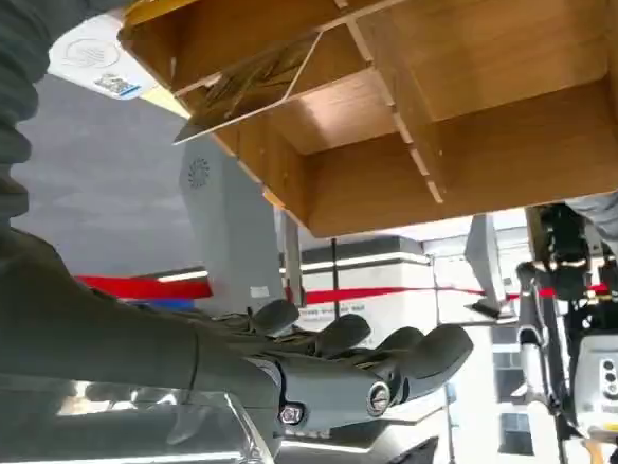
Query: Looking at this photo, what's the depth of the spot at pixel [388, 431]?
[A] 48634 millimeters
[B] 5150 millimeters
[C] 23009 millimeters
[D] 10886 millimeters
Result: [B] 5150 millimeters
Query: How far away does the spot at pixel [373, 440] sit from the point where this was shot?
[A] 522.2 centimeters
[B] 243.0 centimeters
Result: [A] 522.2 centimeters
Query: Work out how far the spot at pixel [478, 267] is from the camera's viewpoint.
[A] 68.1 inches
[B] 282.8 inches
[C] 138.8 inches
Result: [C] 138.8 inches
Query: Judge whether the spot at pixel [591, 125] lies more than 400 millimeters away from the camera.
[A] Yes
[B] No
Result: [B] No
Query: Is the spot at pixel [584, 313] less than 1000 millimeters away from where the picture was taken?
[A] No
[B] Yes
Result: [A] No
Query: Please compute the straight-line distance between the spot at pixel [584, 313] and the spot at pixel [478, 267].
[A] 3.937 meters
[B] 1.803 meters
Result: [B] 1.803 meters
